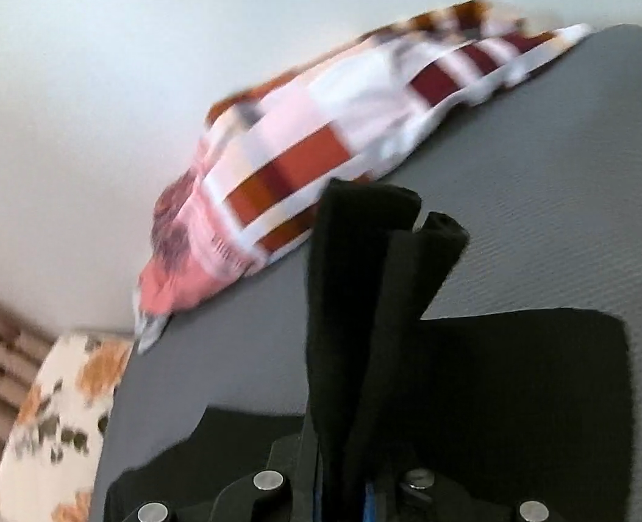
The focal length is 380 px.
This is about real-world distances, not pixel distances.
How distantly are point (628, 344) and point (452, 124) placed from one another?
326 mm

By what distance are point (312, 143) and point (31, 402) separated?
95.9 centimetres

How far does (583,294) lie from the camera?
0.194m

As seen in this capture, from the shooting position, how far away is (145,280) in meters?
0.685

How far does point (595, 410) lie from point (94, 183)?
818 millimetres

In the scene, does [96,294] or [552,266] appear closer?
[552,266]

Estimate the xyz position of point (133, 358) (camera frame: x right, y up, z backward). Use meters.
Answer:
(-0.444, -0.217, -0.786)

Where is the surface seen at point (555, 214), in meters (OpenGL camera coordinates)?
(0.174, 0.040, -0.242)

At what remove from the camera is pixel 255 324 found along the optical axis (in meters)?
0.458

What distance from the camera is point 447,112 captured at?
39.5 centimetres

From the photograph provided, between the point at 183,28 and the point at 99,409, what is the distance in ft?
2.640

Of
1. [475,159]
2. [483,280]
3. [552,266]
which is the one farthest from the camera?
[475,159]

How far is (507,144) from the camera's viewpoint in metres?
0.322

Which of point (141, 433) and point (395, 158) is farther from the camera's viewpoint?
point (141, 433)

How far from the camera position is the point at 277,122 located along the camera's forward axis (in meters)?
0.444

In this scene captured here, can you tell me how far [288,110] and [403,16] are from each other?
225mm

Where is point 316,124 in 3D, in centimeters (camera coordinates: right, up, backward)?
(-0.6, 16.0, -42.2)

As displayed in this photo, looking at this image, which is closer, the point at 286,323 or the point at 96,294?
the point at 286,323

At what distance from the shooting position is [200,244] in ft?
1.697

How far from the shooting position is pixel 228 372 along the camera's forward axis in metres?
0.435

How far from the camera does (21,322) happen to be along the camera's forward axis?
37.96 inches

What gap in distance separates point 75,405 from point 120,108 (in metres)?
0.685

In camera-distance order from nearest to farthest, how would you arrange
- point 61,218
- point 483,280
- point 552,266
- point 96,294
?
1. point 552,266
2. point 483,280
3. point 61,218
4. point 96,294
